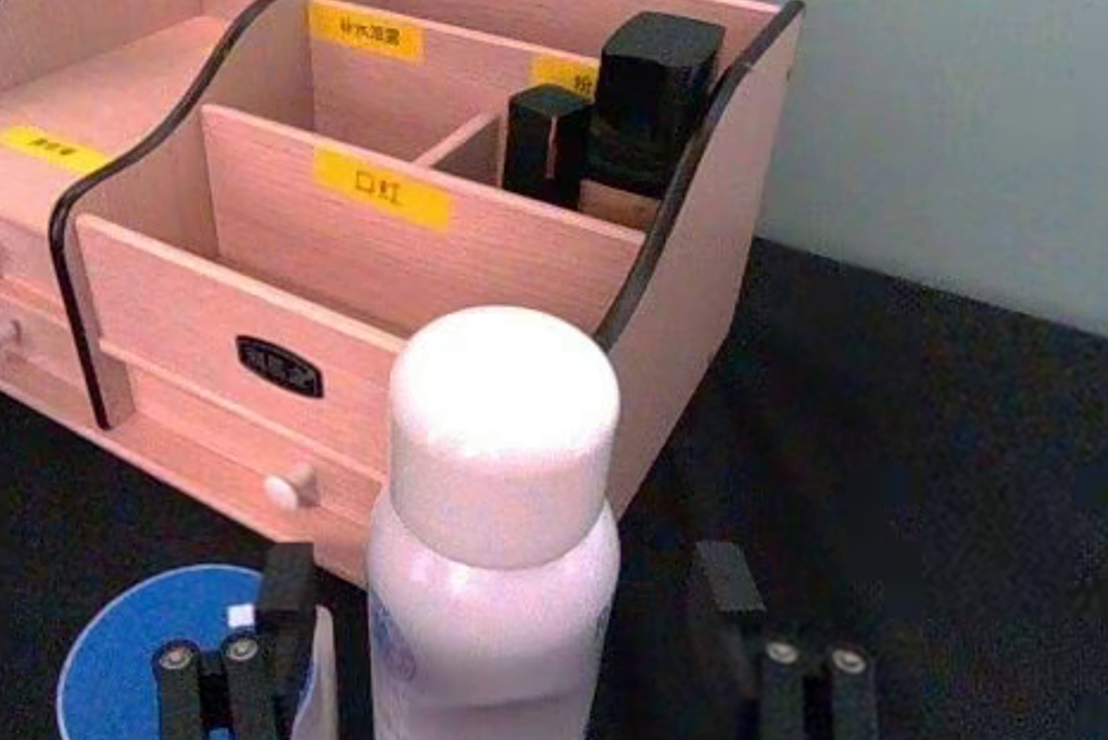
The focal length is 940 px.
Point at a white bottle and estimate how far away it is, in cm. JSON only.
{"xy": [495, 543], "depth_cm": 13.9}
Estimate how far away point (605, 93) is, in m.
0.255
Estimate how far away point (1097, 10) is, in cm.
34.9
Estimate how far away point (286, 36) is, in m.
0.341
